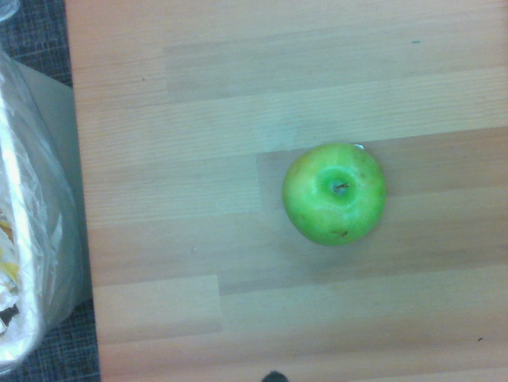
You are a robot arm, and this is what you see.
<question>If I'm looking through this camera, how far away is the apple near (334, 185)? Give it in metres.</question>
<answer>Estimated at 0.358 m.</answer>
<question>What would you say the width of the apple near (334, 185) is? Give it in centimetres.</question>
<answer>Probably around 6.4 cm.</answer>
